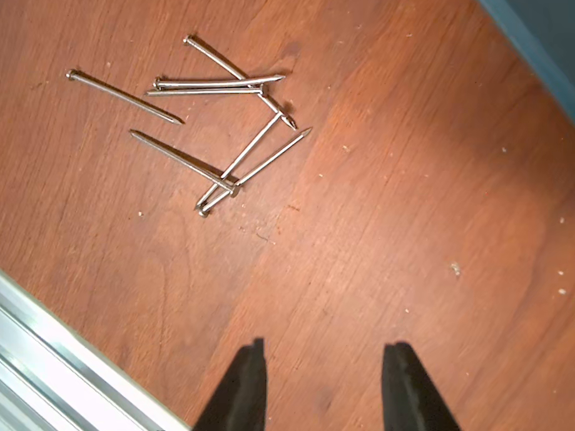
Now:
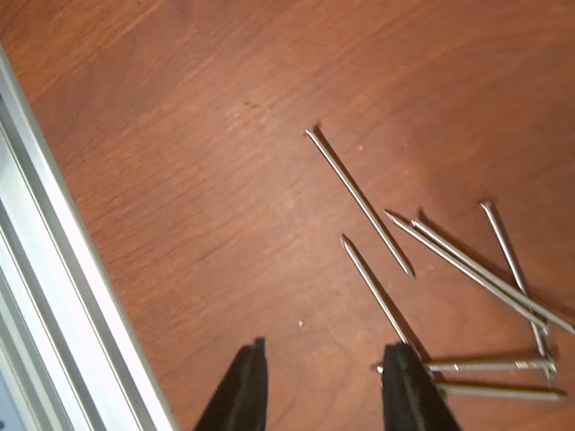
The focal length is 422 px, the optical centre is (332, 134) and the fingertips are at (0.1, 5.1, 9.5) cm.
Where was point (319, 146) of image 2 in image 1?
[86, 81]
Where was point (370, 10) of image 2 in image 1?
out of view
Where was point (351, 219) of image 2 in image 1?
[129, 115]
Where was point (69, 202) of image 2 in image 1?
out of view
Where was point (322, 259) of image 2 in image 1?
[128, 156]
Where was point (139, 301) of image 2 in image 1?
[41, 282]
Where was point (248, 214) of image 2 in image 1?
[71, 163]
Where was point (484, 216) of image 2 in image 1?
[196, 50]
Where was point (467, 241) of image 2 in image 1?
[197, 74]
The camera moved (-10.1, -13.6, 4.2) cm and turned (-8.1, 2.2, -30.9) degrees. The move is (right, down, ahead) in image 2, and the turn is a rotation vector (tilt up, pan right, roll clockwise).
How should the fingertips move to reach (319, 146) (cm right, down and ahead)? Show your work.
Same point in image 1: (86, 81)
Lens distortion: small
Corrected for the turn = (86, 81) rotated by (8.1, -2.2, 30.9) degrees = (135, -114)
Parallax in y = -114 − 146 = -260 px
Pixels from centre = -114 − 134 = -248 px
Depth = (focal length × move down − pixels from centre × move ahead) ÷ parallax = (422 × (-13.6) − (-248) × 4.2) ÷ (-260) = (-5739.2 − (-1041.6)) ÷ (-260) = -4697.6 ÷ (-260) = 18.1 cm
Right of the camera = (x − centre x) × depth ÷ focal length = (319 − 332) × 18.1 ÷ 422 = -0.6 cm
Down from the camera = (y − centre y) × depth ÷ focal length = (146 − 134) × 18.1 ÷ 422 = 0.5 cm
Offset = (right, down, depth) − fingertips = (-0.6, 0.5, 18.1) − (0.1, 5.1, 9.5) = (-0.7, -4.6, 8.6) cm
Between the fingers? no
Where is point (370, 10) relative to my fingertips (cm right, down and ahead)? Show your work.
Same point in image 1: out of view, so can't triangulate
Depth by eye ≈ 17.4 cm
Right of the camera ≈ 1.5 cm
Down from the camera ≈ -4.8 cm
Offset = (right, down, depth) − fingertips = (1.5, -4.8, 17.4) − (0.1, 5.1, 9.5) = (1.4, -9.9, 7.9) cm
Between the fingers? no
